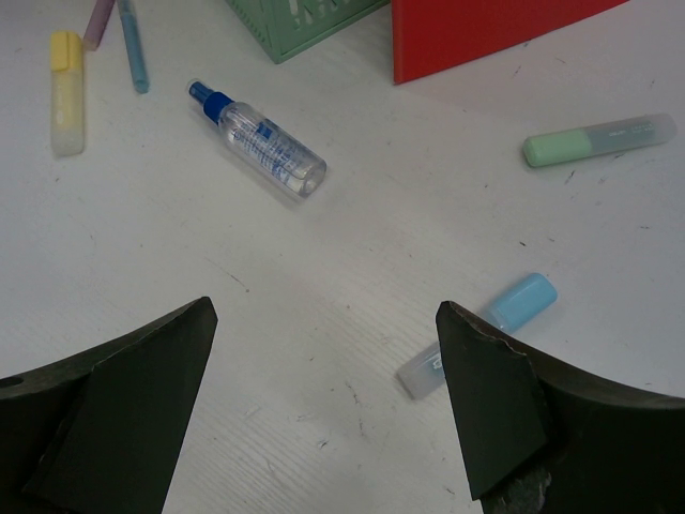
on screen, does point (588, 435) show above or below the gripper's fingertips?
Below.
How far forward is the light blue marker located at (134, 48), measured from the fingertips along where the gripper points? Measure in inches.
Approx. 11.4 inches.
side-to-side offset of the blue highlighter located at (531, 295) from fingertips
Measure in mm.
Right by 130 millimetres.
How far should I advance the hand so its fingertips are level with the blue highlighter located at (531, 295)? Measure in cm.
Approx. 7.7 centimetres.
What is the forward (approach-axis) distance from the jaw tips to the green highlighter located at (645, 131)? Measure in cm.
Approx. 19.8 centimetres.
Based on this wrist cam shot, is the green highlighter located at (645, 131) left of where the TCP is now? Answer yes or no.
No.
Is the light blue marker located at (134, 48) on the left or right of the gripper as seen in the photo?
Left.
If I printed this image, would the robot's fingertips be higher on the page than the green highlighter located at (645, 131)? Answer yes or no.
No.
